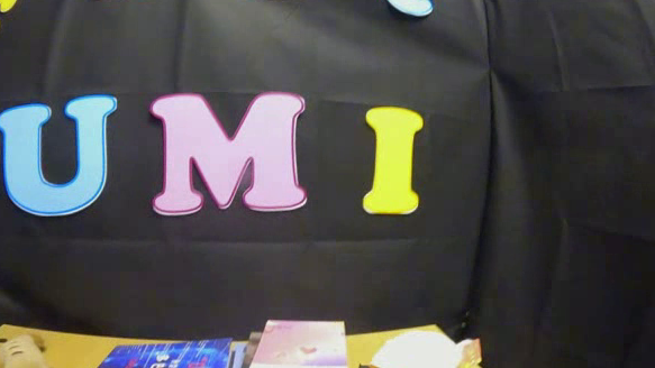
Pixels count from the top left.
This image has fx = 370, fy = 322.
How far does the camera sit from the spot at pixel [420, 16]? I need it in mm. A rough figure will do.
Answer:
979 mm.
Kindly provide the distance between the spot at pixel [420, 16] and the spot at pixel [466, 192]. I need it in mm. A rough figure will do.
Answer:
609 mm.
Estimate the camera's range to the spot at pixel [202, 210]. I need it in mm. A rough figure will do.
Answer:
821 mm.
